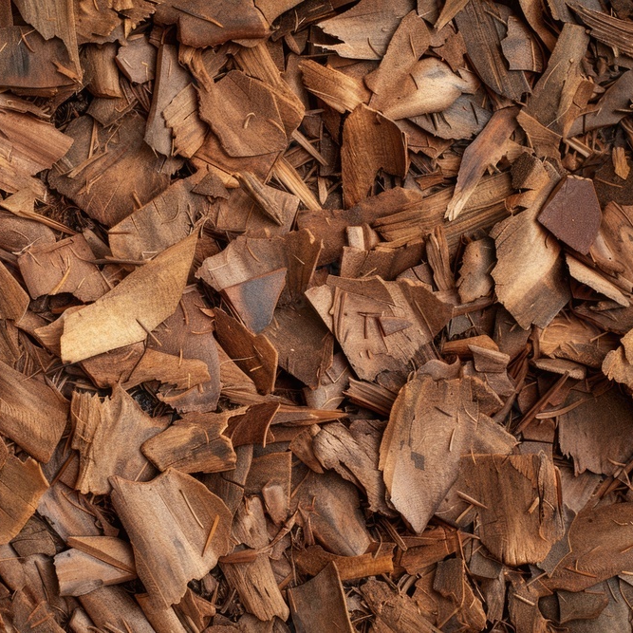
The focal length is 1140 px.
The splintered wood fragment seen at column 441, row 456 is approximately 2 in in width.
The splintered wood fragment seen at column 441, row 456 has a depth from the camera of 15 in.
